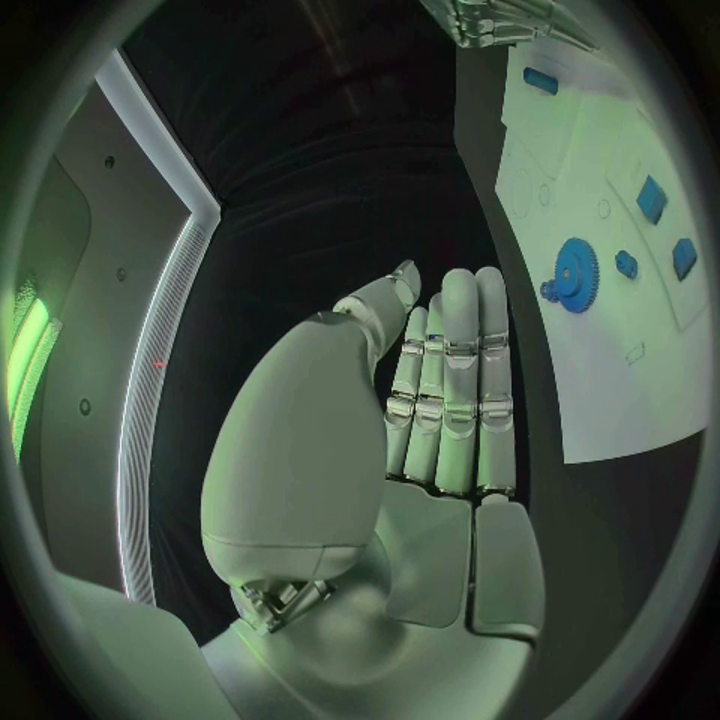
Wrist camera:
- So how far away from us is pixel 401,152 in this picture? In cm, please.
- About 90.9 cm
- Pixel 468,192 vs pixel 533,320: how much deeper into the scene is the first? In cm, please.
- About 51.6 cm
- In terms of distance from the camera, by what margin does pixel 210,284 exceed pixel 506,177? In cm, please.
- About 83.7 cm
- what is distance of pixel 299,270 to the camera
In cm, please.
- About 87.7 cm
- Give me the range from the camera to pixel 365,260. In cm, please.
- About 79.6 cm
